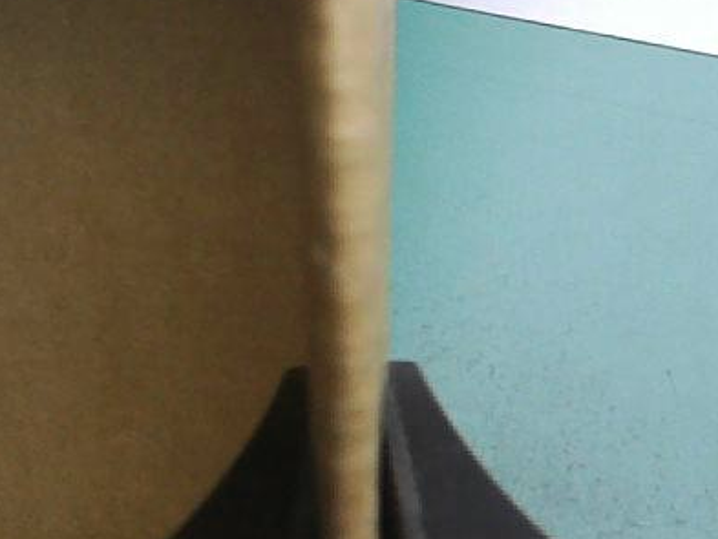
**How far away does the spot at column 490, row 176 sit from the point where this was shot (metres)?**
0.520m.

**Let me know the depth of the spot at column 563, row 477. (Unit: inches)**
17.1in.

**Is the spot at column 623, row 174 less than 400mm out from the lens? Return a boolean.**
False

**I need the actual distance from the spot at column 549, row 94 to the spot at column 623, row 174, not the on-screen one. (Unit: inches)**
2.8in.

